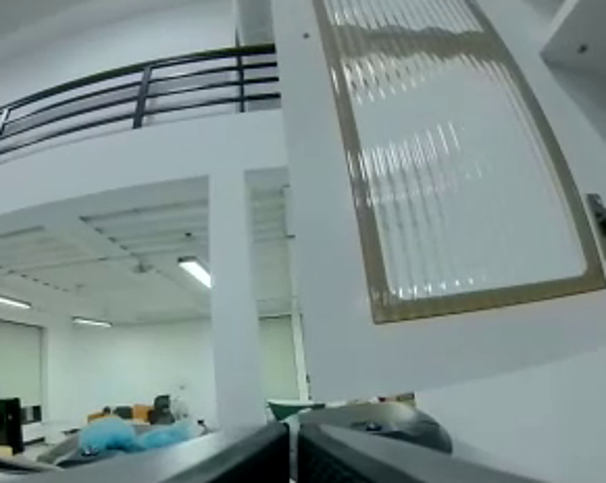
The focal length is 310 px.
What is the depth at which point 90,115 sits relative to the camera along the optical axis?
7.382 ft

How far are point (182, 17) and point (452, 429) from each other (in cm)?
409.0

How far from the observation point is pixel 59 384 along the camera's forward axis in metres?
4.766

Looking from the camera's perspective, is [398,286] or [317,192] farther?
[317,192]

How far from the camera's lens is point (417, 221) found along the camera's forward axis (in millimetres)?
224

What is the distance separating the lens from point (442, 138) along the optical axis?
0.821 ft

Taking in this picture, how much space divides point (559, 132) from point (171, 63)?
2.886 m

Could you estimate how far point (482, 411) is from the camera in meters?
0.808

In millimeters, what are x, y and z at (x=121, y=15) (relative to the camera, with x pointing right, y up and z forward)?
(-1997, 2586, 2893)

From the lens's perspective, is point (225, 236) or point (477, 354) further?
point (225, 236)

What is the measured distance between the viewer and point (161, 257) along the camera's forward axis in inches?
127.76

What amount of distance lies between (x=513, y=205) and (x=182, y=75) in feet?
9.001

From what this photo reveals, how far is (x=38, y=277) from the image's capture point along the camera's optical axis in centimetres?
329.0

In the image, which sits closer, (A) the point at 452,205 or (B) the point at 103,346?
(A) the point at 452,205

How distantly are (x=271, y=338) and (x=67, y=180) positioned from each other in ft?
14.115

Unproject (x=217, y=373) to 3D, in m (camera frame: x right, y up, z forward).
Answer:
(-0.423, -0.647, 1.433)

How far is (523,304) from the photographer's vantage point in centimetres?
20.0

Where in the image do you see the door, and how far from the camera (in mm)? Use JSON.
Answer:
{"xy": [448, 125], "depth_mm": 255}
